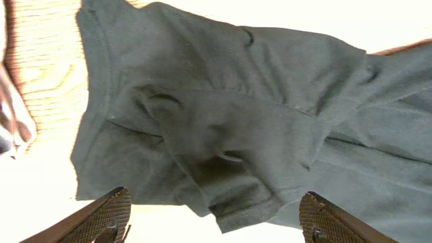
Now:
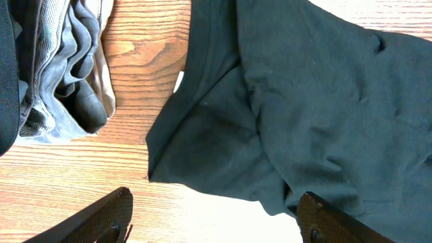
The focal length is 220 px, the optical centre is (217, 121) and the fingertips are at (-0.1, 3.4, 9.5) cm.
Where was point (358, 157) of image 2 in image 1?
[256, 148]
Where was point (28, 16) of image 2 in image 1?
out of view
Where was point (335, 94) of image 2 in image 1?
[225, 91]
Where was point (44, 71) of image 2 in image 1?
out of view
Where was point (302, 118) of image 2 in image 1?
[197, 118]
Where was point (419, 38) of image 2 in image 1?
[287, 29]
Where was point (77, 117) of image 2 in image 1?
out of view
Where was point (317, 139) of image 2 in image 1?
[216, 135]
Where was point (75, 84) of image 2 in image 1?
out of view
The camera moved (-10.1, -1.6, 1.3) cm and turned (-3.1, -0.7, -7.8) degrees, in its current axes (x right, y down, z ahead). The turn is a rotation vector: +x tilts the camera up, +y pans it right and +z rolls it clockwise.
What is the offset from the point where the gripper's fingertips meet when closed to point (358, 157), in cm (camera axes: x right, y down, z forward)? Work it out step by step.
In image 1: (256, 148)
Lens distortion: small
Without the rotation = (256, 148) rotated by (3.1, 0.7, 7.8) degrees = (255, 141)
Shift in x = 255 − 358 = -103 px
Pixels from centre = 255 − 217 = 38 px
Depth = (focal length × move right − pixels from centre × move ahead) ÷ shift = (220 × (-10.1) − 38 × 1.3) ÷ (-103) = (-2222 − 49.4) ÷ (-103) = -2271.4 ÷ (-103) = 22.1 cm
Right of the camera ≈ 14.4 cm
Down from the camera ≈ 3.6 cm
Offset = (right, down, depth) − fingertips = (14.4, 3.6, 22.1) − (-0.1, 3.4, 9.5) = (14.5, 0.2, 12.6) cm
Between the fingers? no
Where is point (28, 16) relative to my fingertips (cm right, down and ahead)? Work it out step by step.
In image 1: out of view, so can't triangulate
Estimated depth ≈ 16.4 cm
Right of the camera = (x − centre x) × depth ÷ focal length = (28 − 217) × 16.4 ÷ 220 = -14.1 cm
Down from the camera = (y − centre y) × depth ÷ focal length = (16 − 121) × 16.4 ÷ 220 = -7.8 cm
Offset = (right, down, depth) − fingertips = (-14.1, -7.8, 16.4) − (-0.1, 3.4, 9.5) = (-14.0, -11.2, 6.9) cm
Between the fingers? no
